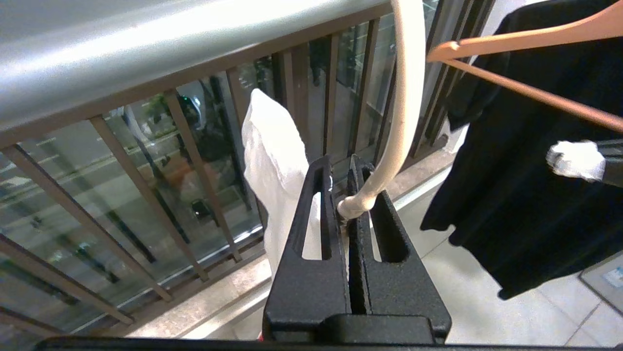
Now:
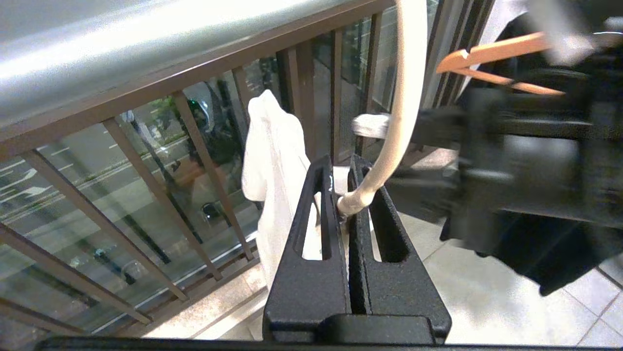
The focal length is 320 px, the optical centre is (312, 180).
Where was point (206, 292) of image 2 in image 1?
[191, 292]
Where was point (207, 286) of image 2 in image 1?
[193, 287]
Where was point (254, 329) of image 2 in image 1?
[239, 331]
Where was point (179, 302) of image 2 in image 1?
[164, 303]
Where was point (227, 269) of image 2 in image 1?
[214, 270]
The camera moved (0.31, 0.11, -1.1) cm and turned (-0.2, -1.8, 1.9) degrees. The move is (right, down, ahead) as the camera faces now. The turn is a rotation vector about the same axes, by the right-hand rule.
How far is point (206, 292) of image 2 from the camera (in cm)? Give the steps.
In image 1: (191, 292)
Lens distortion: small
With the camera's turn undone = (191, 292) rotated by (0.2, 1.8, -1.9) degrees = (206, 293)
Disparity in y = 293 − 292 = 1 px, too small to triangulate
Depth ≈ 108.8 cm
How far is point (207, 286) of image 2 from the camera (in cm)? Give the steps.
In image 1: (193, 287)
Lens distortion: small
With the camera's turn undone = (193, 287) rotated by (0.2, 1.8, -1.9) degrees = (208, 288)
Disparity in y = 288 − 286 = 2 px, too small to triangulate
Depth ≈ 108.6 cm
